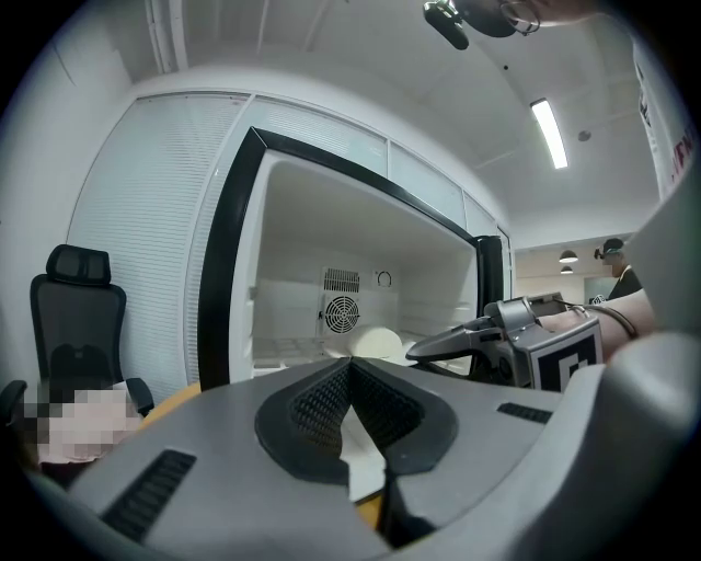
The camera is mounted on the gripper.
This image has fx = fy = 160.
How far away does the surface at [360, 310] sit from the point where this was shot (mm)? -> 373
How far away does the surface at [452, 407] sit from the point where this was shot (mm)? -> 48
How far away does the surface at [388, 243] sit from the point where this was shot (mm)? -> 278
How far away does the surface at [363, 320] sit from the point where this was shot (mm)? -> 373
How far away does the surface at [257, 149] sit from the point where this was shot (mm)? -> 97
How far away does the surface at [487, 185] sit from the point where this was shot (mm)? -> 2029
